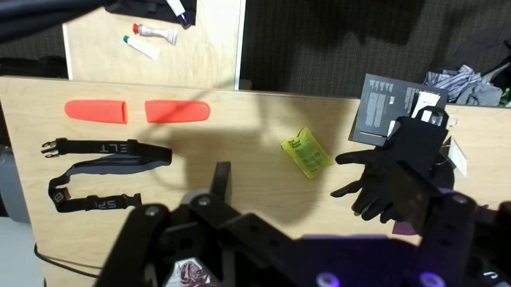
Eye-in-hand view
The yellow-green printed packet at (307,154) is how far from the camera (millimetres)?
563 mm
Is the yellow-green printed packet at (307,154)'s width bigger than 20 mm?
Yes
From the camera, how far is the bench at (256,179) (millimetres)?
602 mm
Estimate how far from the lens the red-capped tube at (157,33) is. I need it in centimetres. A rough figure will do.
56 cm
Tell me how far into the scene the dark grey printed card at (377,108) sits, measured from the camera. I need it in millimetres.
539 mm
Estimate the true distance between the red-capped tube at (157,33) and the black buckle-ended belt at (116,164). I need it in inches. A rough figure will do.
10 in
